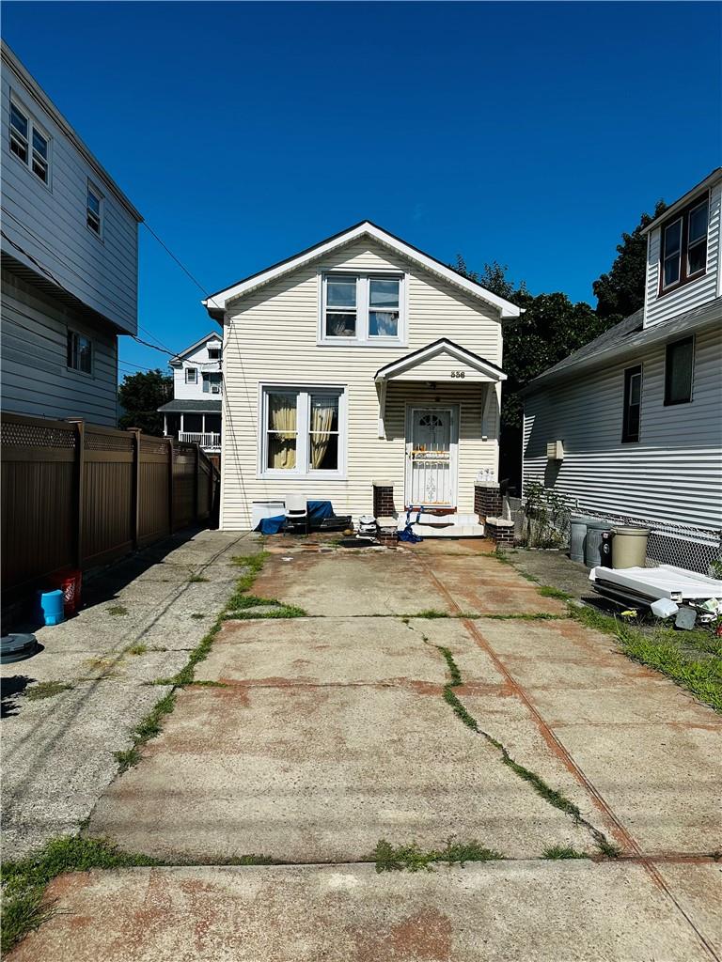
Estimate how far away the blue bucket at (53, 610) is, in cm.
599.2
